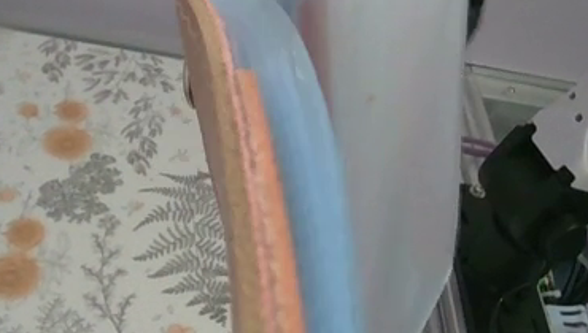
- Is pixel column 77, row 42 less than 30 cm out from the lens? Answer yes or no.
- No.
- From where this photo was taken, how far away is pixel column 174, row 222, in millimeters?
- 575 mm.
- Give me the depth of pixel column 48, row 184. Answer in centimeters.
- 57.1 cm.
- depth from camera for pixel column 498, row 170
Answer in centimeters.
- 53.6 cm.
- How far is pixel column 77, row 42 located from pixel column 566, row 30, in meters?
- 0.557 m.
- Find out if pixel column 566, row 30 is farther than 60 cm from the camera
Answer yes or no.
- Yes.
